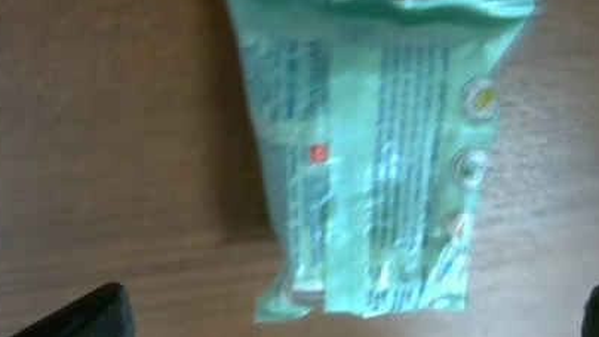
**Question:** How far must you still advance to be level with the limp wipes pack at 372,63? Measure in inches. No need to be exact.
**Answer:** 2

